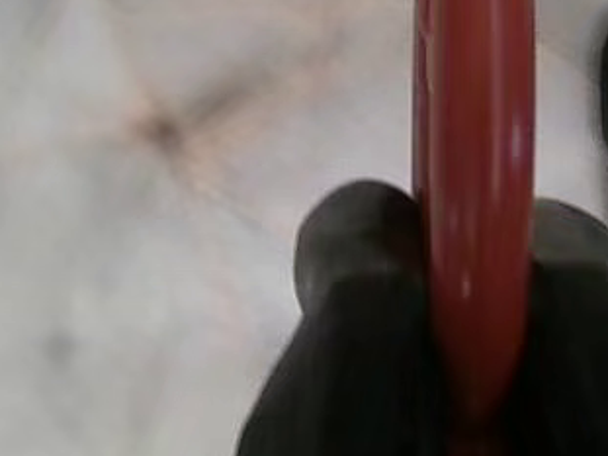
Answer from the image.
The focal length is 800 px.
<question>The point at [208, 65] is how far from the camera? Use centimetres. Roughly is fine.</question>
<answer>63 cm</answer>
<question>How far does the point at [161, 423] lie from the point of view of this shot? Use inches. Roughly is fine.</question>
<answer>30 in</answer>
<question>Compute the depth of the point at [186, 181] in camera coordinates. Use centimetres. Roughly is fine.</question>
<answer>66 cm</answer>
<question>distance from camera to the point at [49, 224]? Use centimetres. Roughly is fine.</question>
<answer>71 cm</answer>
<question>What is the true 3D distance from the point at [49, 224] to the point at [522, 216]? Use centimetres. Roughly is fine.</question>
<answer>69 cm</answer>
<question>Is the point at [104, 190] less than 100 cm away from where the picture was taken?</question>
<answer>yes</answer>
